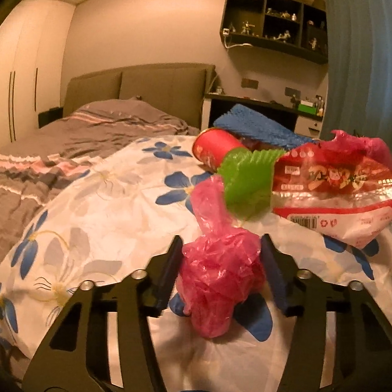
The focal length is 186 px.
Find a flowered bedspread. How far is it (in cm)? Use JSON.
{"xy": [102, 219], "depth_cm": 16.7}
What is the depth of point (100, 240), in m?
0.147
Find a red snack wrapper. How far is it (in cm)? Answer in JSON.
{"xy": [337, 189], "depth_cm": 17.1}
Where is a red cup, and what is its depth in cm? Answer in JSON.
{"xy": [215, 149], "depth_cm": 25.2}
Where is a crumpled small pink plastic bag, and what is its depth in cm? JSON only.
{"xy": [221, 274], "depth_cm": 8.7}
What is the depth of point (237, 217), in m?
0.187
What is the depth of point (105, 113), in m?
1.234
